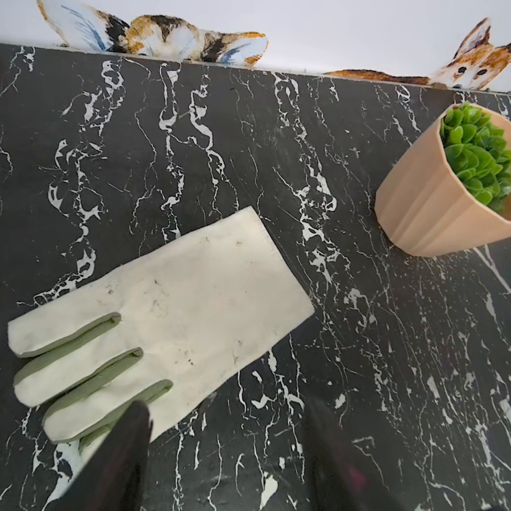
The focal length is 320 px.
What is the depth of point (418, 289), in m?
0.39
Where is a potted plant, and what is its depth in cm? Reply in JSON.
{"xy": [466, 191], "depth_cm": 28.7}
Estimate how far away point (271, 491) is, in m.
0.27
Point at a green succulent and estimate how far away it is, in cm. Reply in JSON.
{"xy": [479, 157], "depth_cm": 30.8}
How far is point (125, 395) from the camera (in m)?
0.26
